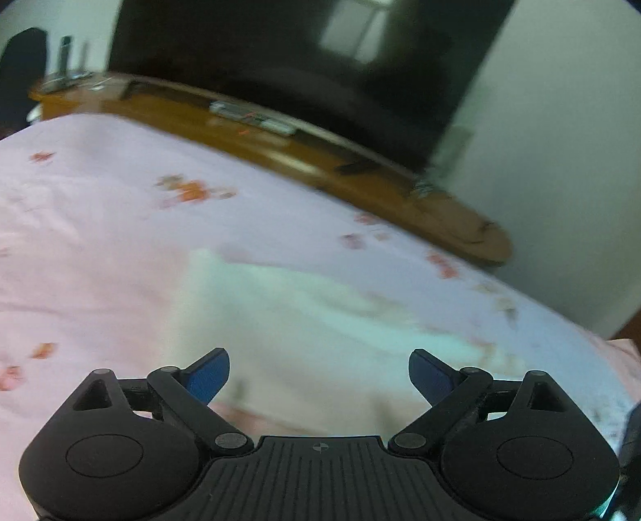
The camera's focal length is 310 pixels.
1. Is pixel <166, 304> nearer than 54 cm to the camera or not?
yes
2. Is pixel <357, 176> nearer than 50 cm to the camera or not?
no
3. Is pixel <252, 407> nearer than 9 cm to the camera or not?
no
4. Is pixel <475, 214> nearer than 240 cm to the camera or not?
yes
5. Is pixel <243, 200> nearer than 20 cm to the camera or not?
no
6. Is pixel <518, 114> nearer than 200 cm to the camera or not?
yes
